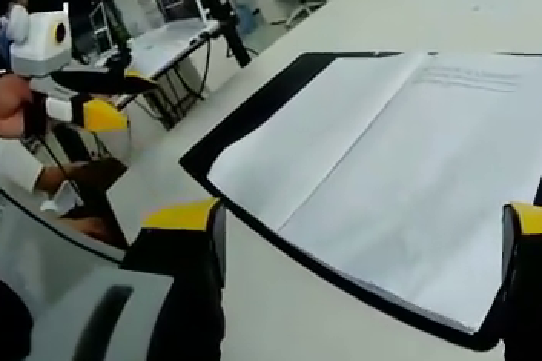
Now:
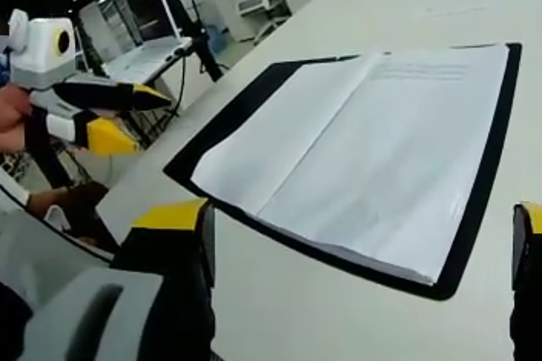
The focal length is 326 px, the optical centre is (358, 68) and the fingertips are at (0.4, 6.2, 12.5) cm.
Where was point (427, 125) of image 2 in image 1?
[478, 143]
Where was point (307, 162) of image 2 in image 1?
[339, 174]
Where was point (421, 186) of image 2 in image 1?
[468, 221]
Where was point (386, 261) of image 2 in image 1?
[423, 306]
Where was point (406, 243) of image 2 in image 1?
[447, 288]
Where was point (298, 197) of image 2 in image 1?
[327, 216]
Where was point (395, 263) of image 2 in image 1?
[433, 309]
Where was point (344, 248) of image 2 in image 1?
[376, 285]
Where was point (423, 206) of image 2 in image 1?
[469, 247]
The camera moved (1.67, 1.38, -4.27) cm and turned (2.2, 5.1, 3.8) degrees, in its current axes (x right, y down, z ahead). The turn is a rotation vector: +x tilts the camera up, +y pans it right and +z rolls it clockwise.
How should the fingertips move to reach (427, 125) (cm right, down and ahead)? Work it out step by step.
Same point in image 1: (478, 143)
Lens distortion: too large to triangulate
Depth by eye ≈ 31.7 cm
Right of the camera ≈ 6.9 cm
Down from the camera ≈ 5.7 cm
Offset = (right, down, depth) − fingertips = (6.9, 5.7, 31.7) − (0.4, 6.2, 12.5) = (6.5, -0.5, 19.2) cm
Between the fingers? no
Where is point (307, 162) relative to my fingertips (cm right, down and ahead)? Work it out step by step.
Same point in image 1: (339, 174)
Lens distortion: small
Corrected for the turn = (339, 174) rotated by (-2.2, -5.1, -3.8) degrees = (317, 191)
Shift in y = 191 − 162 = 29 px
Pixels from centre = 191 − 68 = 123 px
Depth = (focal length × move down − pixels from centre × move ahead) / shift = (326 × 1.38 − 123 × (-4.27)) / 29 = (449.88 − (-525.21)) / 29 = 975.09 / 29 = 33.6 cm
Right of the camera ≈ -5.4 cm
Down from the camera ≈ 10.0 cm
Offset = (right, down, depth) − fingertips = (-5.4, 10.0, 33.6) − (0.4, 6.2, 12.5) = (-5.8, 3.8, 21.1) cm
Between the fingers? no
